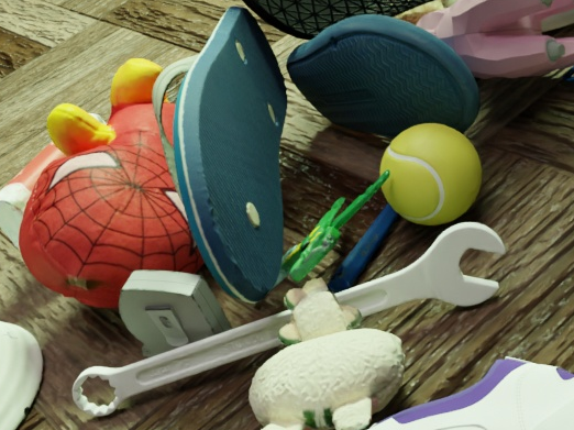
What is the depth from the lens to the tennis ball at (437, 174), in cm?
64.5
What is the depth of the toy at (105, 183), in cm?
71.7
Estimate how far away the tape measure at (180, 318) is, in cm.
61.7
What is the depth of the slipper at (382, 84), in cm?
71.8
